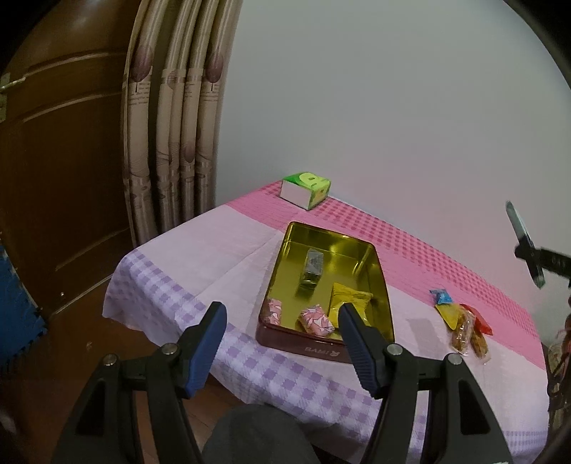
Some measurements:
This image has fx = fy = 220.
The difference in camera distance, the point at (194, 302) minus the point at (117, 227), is -50 cm.
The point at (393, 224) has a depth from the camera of 63 cm.
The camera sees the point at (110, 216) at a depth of 72 cm.
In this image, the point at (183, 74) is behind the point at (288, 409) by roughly 34 cm.
